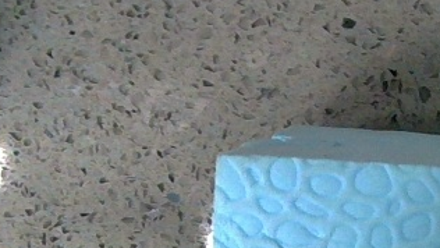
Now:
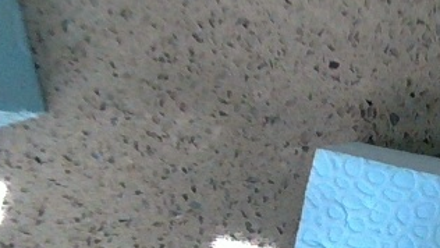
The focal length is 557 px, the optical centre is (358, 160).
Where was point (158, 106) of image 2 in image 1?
[126, 73]
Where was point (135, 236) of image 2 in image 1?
[100, 233]
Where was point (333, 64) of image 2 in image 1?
[348, 23]
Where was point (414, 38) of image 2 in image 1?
out of view
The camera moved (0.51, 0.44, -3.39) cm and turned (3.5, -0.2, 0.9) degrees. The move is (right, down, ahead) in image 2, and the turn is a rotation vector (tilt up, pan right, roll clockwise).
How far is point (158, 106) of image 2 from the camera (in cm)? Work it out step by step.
Same point in image 1: (126, 73)
Lens distortion: small
Without the rotation = (126, 73) rotated by (-3.5, 0.2, -0.9) degrees = (129, 111)
Shift in x = 129 - 158 = -29 px
Pixels from centre = 129 - 358 = -229 px
Depth = (focal length * move right - pixels from centre * move ahead) / shift = (557 * 0.51 - (-229) * (-3.39)) / (-29) = (284.07 - 776.31) / (-29) = -492.24 / (-29) = 17.0 cm
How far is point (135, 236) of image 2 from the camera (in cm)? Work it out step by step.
Same point in image 1: (100, 233)
Lens distortion: small
Without the rotation = (100, 233) rotated by (-3.5, 0.2, -0.9) degrees = (101, 272)
Shift in y = 272 - 236 = 36 px
Pixels from centre = 272 - 160 = 112 px
Depth = (focal length * move down - pixels from centre * move ahead) / shift = (557 * 0.44 - 112 * (-3.39)) / 36 = (245.08 - (-379.68)) / 36 = 624.76 / 36 = 17.4 cm
